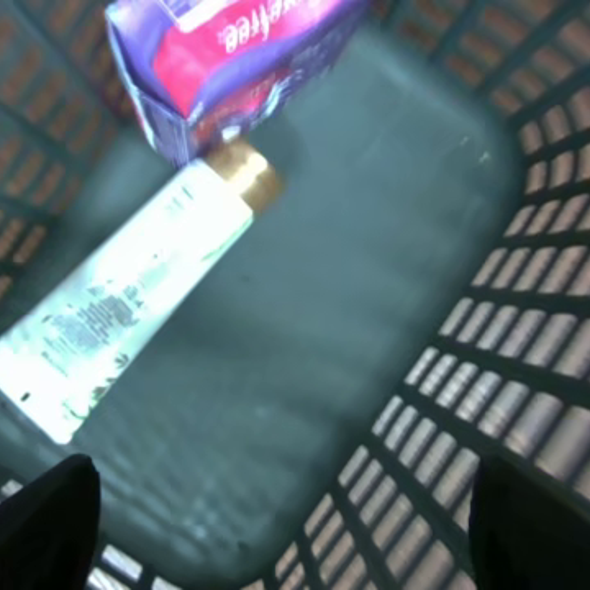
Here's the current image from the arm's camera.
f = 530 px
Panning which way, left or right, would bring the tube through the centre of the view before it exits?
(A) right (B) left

(B)

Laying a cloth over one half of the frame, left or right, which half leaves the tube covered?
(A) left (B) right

(A)

